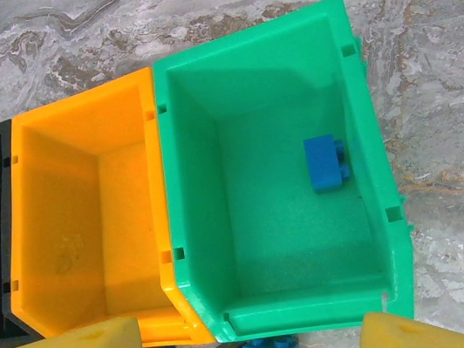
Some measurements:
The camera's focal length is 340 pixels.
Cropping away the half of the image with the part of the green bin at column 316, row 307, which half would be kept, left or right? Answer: left
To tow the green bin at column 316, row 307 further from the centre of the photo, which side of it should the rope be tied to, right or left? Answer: right
